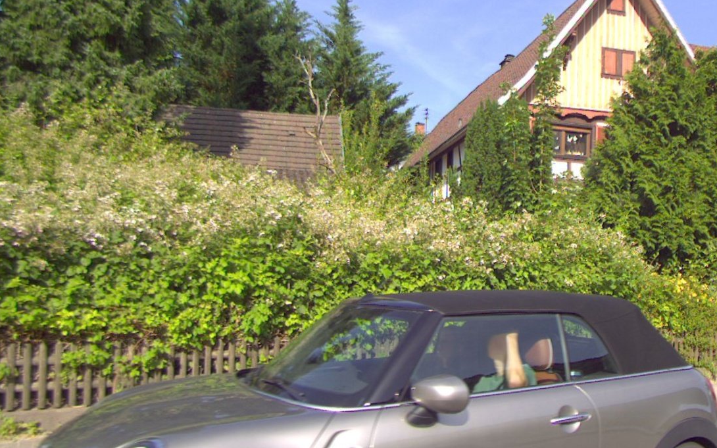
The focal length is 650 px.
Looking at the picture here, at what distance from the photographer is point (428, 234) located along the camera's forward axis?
27.0ft

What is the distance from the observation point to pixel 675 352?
359 centimetres

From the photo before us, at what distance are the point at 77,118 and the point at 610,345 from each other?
12652mm

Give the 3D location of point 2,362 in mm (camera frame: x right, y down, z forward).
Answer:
(-2928, 1125, 5778)

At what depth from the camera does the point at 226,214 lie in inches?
297

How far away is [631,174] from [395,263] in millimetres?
11884

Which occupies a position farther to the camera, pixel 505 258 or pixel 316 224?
pixel 505 258

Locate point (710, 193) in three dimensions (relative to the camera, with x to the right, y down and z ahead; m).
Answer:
(9.04, -0.78, 15.78)

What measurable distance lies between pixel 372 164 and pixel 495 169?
128 inches

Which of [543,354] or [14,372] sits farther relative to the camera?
[14,372]

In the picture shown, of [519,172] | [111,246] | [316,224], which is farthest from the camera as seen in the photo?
[519,172]

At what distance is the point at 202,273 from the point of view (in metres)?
6.50

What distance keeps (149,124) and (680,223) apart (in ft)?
41.3

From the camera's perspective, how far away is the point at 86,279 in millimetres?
6513

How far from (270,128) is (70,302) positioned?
17019 mm

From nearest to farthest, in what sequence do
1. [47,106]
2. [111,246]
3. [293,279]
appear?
[111,246], [293,279], [47,106]

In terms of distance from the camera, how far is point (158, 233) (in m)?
6.79

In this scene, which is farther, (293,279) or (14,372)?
(293,279)

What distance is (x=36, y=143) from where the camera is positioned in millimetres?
11991

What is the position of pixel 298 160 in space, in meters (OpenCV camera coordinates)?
(-1.82, -1.93, 21.47)

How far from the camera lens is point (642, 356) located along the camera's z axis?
13.2ft

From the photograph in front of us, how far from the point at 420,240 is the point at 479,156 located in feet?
17.5

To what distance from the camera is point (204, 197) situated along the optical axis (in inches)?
306
